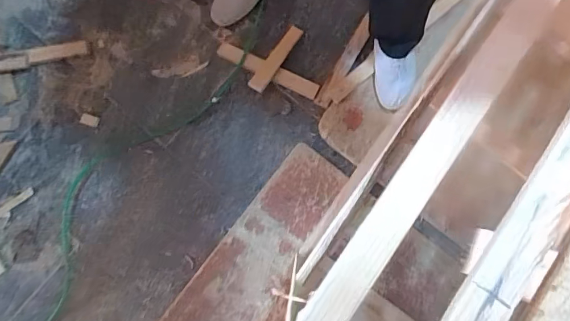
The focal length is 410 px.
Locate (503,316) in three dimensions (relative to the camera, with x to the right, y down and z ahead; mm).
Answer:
(196, 138, 372)

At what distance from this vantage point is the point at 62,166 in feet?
3.275

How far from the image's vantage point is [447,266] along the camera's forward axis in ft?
3.139

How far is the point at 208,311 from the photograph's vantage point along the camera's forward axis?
3.157ft

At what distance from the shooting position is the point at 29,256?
0.987 m

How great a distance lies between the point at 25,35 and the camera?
992 millimetres

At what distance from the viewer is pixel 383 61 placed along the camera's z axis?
95.4 centimetres

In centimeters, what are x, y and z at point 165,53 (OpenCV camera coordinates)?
(-29.8, -27.0, 102.4)

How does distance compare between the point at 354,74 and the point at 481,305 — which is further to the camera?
the point at 354,74

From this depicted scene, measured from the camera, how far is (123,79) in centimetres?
100.9

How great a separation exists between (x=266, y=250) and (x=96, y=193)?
1.384 feet

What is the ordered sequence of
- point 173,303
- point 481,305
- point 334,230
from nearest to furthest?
1. point 481,305
2. point 334,230
3. point 173,303

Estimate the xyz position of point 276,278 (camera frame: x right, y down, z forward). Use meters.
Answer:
(-0.018, 0.265, 0.966)

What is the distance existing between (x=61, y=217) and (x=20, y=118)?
0.832ft

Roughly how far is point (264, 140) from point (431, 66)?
45.0 cm

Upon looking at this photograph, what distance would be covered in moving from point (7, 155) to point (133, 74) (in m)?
0.338

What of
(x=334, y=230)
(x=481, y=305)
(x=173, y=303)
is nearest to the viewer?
(x=481, y=305)

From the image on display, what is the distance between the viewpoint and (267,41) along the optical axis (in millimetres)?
1014

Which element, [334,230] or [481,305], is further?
[334,230]

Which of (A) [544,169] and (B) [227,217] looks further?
(B) [227,217]

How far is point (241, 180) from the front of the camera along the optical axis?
0.994 metres

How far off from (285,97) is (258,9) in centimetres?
23.7

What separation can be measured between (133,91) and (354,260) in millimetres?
800
